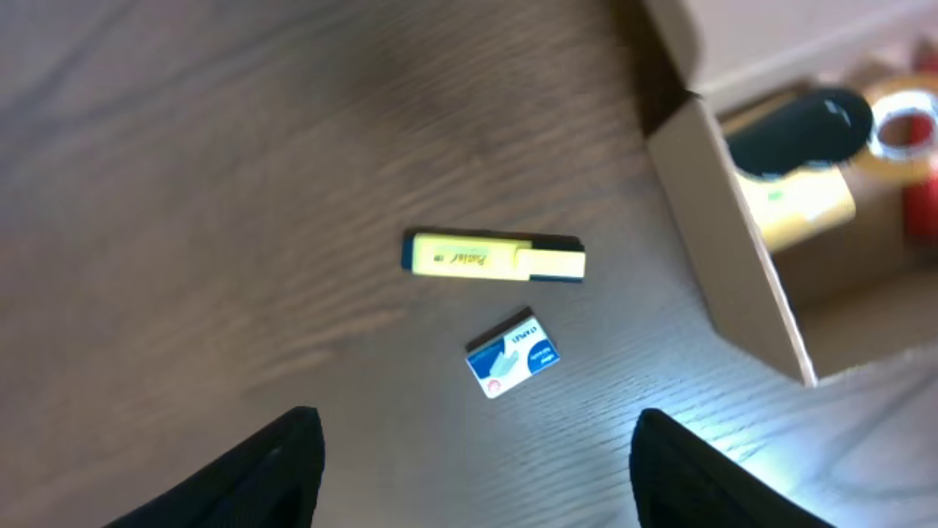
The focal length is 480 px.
Is the yellow tape roll located at [900, 97] leftwards compared to the claw? Answer yes or no. no
Advance the TCP 300 mm along its approach direction: would it remain short of the yellow Faster highlighter located at [444, 255]? Answer yes or no. no
What lateral offset separates the yellow Faster highlighter located at [444, 255] from the gripper's fingertips? [mm] No need to be exact. Number only. Count right as positive. -18
how far do I still have to push forward to be even with the yellow tape roll located at [900, 97]
[mm] No need to be exact. Number only. 199
